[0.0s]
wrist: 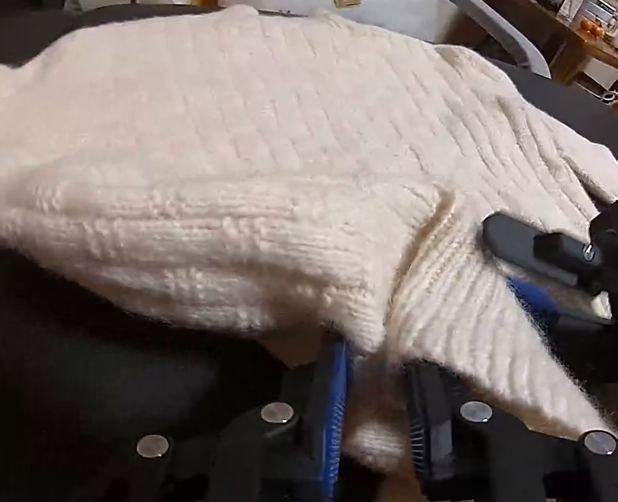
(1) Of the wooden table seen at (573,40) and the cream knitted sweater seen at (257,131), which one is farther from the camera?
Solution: the wooden table
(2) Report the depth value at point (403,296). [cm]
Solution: about 12.4 centimetres
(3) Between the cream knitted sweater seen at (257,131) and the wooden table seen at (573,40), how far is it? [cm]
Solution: about 121.5 centimetres
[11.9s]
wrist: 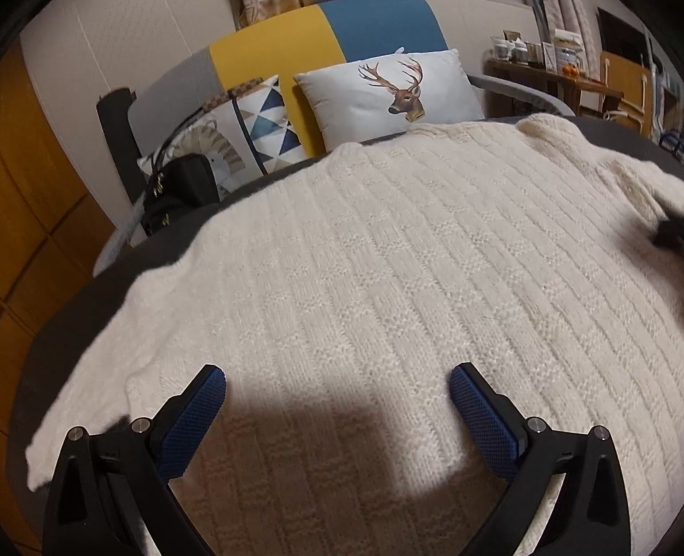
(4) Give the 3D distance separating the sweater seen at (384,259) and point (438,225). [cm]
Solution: about 4.6 centimetres
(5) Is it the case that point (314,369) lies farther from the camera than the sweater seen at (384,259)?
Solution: no
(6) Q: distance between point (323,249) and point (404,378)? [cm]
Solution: about 10.4 centimetres
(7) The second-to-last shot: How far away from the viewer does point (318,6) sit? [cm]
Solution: about 74.7 centimetres
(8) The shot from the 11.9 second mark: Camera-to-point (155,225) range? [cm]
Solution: about 65.5 centimetres
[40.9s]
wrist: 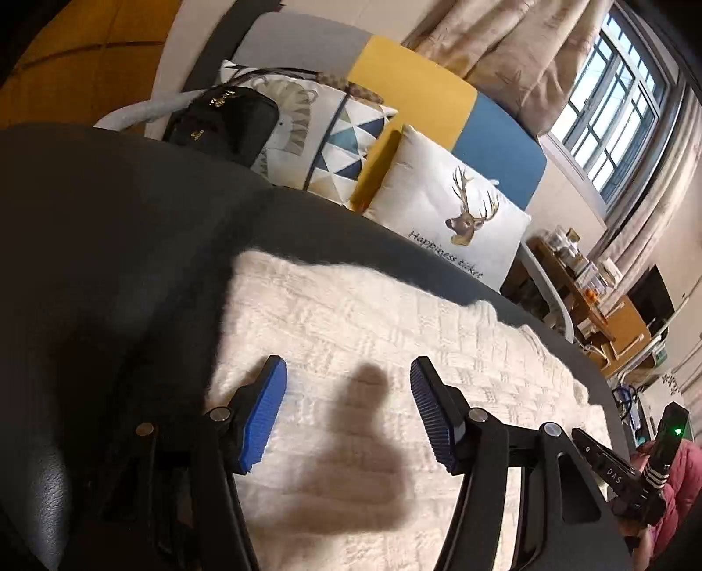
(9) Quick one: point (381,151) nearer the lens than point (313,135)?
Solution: no
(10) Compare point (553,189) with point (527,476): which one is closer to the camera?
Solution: point (527,476)
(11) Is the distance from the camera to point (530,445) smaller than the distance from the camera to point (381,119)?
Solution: yes
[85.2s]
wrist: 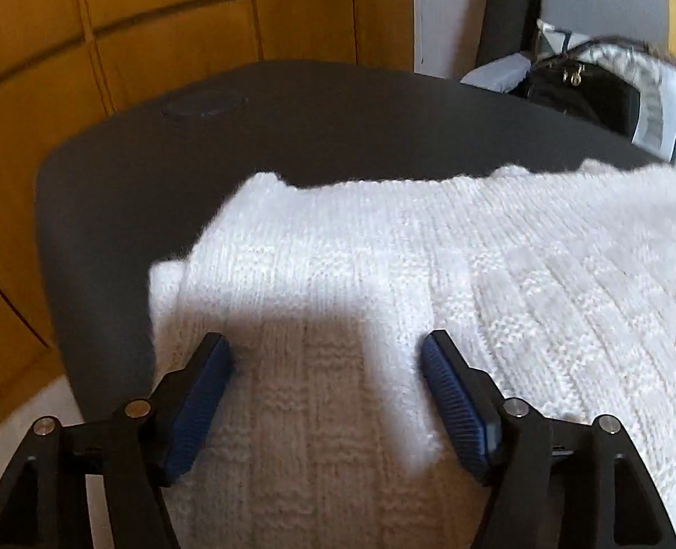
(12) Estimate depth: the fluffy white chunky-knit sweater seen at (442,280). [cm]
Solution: about 12.9 centimetres
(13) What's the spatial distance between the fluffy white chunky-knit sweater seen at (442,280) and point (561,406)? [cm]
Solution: about 6.5 centimetres
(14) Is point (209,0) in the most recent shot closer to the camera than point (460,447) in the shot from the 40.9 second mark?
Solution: no
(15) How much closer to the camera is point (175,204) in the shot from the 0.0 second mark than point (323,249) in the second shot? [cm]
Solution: 5.8 centimetres
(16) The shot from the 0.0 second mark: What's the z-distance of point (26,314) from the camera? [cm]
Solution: about 16.3 centimetres
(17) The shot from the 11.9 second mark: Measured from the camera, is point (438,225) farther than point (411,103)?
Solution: no
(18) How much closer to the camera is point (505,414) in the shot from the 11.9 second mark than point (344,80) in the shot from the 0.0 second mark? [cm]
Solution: 23.8 centimetres
